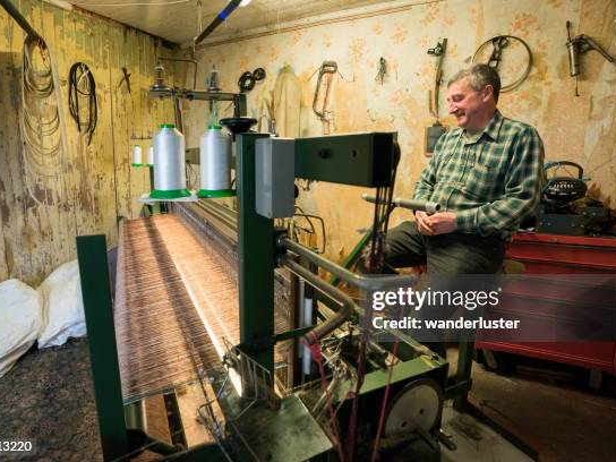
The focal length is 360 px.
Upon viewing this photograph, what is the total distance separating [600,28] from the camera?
230 centimetres

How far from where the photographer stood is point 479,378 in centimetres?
227

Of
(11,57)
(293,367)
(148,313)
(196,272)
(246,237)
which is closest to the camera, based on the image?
(246,237)

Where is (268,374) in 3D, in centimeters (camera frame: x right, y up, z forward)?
(-9, -34, 87)

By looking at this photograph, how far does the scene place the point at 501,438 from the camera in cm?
179

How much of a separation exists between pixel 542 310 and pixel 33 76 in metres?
3.89

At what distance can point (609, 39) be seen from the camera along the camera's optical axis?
7.50ft

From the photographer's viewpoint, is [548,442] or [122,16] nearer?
[548,442]

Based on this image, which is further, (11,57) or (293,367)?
(11,57)

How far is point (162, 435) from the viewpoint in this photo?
0.98 m

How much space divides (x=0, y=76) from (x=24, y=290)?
5.26 feet

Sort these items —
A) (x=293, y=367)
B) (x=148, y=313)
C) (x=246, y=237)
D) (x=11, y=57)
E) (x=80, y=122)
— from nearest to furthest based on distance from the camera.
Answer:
1. (x=246, y=237)
2. (x=293, y=367)
3. (x=148, y=313)
4. (x=11, y=57)
5. (x=80, y=122)

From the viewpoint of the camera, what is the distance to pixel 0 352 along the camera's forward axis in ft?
6.73

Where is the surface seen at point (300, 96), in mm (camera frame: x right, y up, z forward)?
(-74, 1298, 3490)

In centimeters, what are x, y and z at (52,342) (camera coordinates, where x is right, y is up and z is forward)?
(-173, -76, 239)

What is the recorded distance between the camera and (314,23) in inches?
132

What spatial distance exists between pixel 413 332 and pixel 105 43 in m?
3.69

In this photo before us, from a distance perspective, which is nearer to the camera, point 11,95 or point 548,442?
point 548,442

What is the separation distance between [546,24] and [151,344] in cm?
300

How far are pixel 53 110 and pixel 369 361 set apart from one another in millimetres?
3239

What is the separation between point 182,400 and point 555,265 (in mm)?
2061

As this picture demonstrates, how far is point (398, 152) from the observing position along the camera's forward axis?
0.62 meters

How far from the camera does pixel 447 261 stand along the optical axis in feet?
5.31
